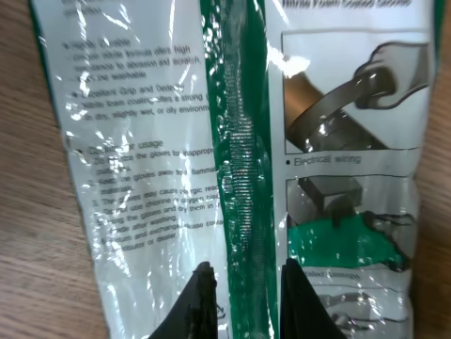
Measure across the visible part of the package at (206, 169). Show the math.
Actual size: about 12.2 cm
Edges: (69, 169), (415, 169)
Apparent size = 415 - 69 = 346 px
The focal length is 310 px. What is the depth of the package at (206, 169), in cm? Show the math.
Depth = focal length * actual size / apparent size = 310 * 12.2 / 346 = 10.9 cm
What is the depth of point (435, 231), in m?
0.137
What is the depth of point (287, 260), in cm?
8.8
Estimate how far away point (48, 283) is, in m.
0.130
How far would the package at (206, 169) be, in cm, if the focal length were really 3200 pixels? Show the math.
Depth = focal length * actual size / apparent size = 3200 * 12.2 / 346 = 112.8 cm
